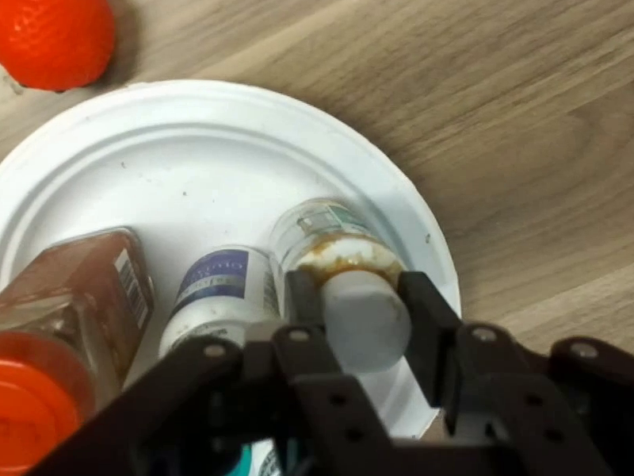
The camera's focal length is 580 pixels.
depth of the purple-labelled bottle at column 218, row 290
Roughly is fine.
20 centimetres
distance from camera to the tray at column 199, row 104? Roughly is fine.
21 centimetres
The point at column 543, row 19 — depth? Roughly is fine.
23 centimetres
How far is the point at column 548, row 182 from me, looking through this camera? Roughly is fine.
26 centimetres
Which is at less depth: the point at column 372, row 248 or the point at column 302, row 166?
The point at column 372, row 248
Given 20 centimetres, is the point at column 486, row 182 nearer the camera than that?
No
what is distance of the point at column 3, row 203 to the camera
Roughly is fine.
22 centimetres
